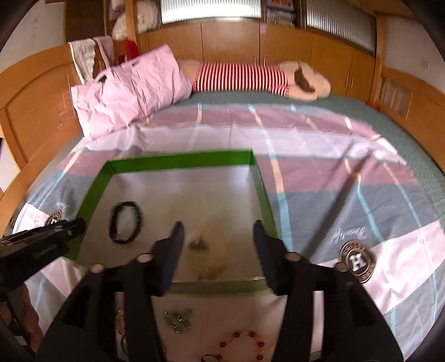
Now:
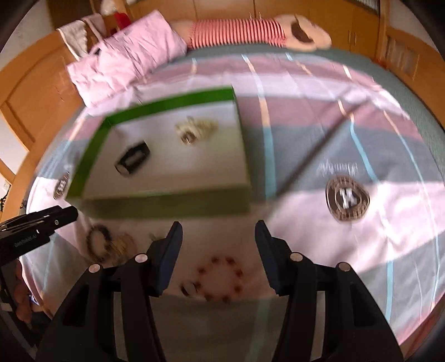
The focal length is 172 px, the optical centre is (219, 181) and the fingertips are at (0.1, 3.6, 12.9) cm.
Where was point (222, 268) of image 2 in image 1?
[243, 340]
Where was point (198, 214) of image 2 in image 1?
[218, 292]
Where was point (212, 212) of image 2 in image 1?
[231, 290]
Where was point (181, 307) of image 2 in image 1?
out of view
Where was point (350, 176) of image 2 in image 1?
[359, 241]
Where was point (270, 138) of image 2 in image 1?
[285, 206]
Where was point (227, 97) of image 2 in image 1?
[245, 161]
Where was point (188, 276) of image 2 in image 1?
[208, 350]
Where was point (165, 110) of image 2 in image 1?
[175, 167]
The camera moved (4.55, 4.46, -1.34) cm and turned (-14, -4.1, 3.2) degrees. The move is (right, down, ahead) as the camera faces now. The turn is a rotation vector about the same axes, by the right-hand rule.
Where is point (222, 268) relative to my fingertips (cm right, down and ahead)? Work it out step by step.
Same point in image 1: (243, 340)
Lens distortion: too large to triangulate
Depth ≈ 18.6 cm
Right of the camera ≈ 0.3 cm
Down from the camera ≈ 10.3 cm
From the fingertips = (right, down, depth) - fingertips = (0.3, 10.3, 18.6) - (0.1, 3.6, 12.9) = (0.2, 6.7, 5.7) cm
If I closed now, would that point be between the fingertips? no
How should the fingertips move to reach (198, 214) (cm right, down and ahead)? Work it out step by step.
Same point in image 1: (218, 292)
Lens distortion: noticeable, but triangulation still works here
Corrected for the turn = (218, 292) rotated by (14, 4.1, -3.2) degrees = (234, 239)
Shift in x = 234 - 198 = 36 px
Pixels from centre = 234 - 219 = 15 px
Depth = (focal length * move right - pixels from centre * move ahead) / shift = (172 * 4.55 - 15 * (-1.34)) / 36 = (782.6 - (-20.1)) / 36 = 802.7 / 36 = 22.3 cm
Right of the camera = (x - centre x) * depth / focal length = (198 - 219) * 22.3 / 172 = -2.7 cm
Down from the camera = (y - centre y) * depth / focal length = (214 - 181) * 22.3 / 172 = 4.3 cm
From the fingertips = (right, down, depth) - fingertips = (-2.7, 4.3, 22.3) - (0.1, 3.6, 12.9) = (-2.8, 0.7, 9.4) cm
If I closed now, would that point be between the fingertips? no
